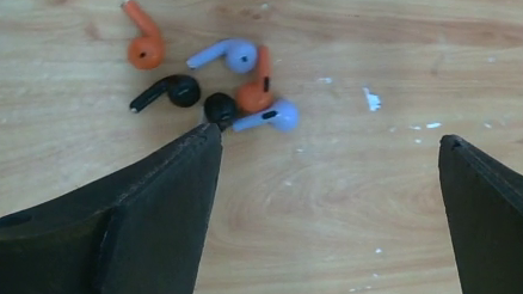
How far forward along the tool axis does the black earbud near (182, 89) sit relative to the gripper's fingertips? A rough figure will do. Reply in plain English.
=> Roughly 0.06 meters ahead of the tips.
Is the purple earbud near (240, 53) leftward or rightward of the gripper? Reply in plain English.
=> Left, I think.
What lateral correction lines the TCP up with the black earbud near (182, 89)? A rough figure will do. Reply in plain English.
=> Roughly 0.07 meters to the left.
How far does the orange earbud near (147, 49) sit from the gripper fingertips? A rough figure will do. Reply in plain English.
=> I estimate 0.11 meters.
